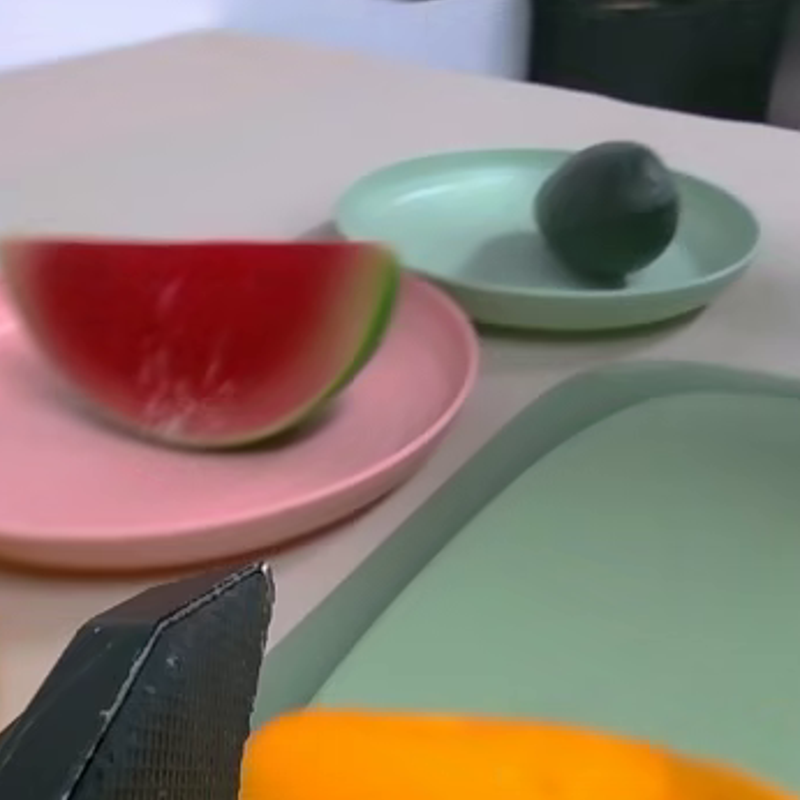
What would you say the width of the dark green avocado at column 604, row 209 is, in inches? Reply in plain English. The breadth of the dark green avocado at column 604, row 209 is about 2.4 in.
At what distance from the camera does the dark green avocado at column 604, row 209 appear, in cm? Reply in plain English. The dark green avocado at column 604, row 209 has a depth from the camera of 37.8 cm.
